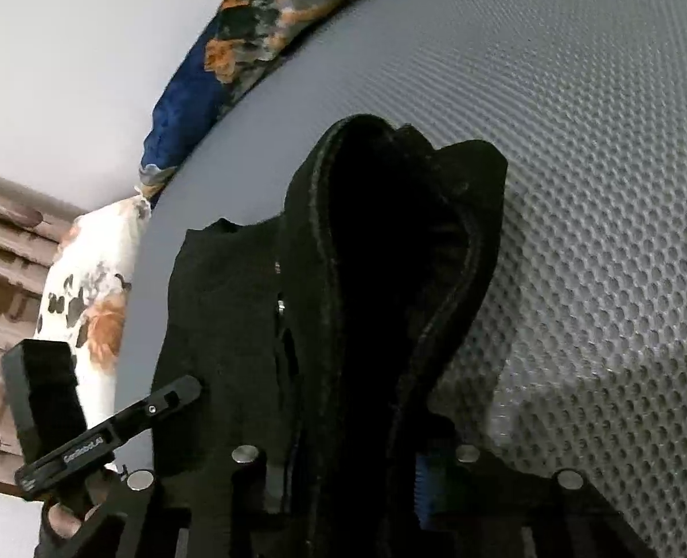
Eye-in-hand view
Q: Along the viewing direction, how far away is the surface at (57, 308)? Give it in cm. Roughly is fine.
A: 67
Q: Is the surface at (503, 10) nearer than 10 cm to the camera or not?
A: no
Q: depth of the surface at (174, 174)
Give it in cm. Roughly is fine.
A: 65
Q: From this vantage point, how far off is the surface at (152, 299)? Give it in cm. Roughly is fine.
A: 48
